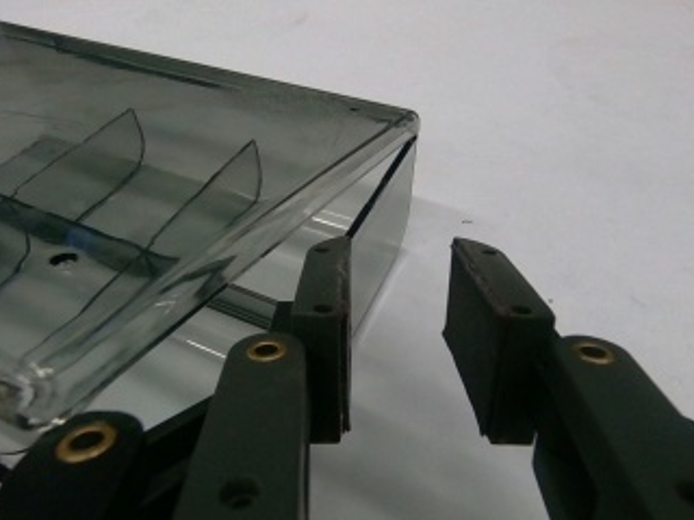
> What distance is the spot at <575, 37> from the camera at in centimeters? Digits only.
27.9
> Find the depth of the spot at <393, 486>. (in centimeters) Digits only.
11.6
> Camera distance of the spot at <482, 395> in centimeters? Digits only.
8.0
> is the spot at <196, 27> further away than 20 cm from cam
Yes.
